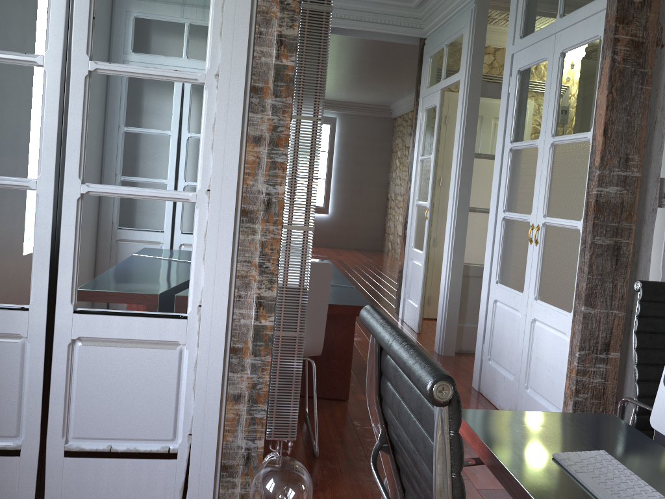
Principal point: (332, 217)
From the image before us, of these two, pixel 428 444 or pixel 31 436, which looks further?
pixel 31 436

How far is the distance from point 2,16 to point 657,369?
250 centimetres

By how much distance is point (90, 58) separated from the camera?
2026 millimetres

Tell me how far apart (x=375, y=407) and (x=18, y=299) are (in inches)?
59.8

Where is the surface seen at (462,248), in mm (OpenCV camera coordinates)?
(1014, 244, 4502)

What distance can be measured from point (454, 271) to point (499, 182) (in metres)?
1.06

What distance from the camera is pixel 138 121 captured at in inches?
81.2

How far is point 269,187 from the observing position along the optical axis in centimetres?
210

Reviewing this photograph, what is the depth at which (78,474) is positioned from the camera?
2.10 m

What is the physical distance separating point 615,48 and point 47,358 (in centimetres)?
237

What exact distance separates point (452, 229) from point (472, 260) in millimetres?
348

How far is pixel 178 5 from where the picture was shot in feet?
6.74

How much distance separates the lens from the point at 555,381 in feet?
9.45

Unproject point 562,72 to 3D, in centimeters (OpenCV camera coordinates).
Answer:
(122, -77, 305)

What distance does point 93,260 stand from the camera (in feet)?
6.80

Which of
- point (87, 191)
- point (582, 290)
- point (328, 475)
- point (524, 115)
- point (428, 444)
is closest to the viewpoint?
point (428, 444)

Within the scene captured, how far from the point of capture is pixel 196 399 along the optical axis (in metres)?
2.13

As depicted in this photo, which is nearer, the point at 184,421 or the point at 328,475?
the point at 184,421

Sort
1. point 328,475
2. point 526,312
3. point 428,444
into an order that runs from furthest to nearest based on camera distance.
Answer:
point 526,312 > point 328,475 > point 428,444

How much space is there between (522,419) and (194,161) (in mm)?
1382

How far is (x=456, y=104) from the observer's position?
225 inches

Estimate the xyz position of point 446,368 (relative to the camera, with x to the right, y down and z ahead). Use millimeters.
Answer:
(832, 1105, 4200)

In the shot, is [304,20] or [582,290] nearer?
[304,20]
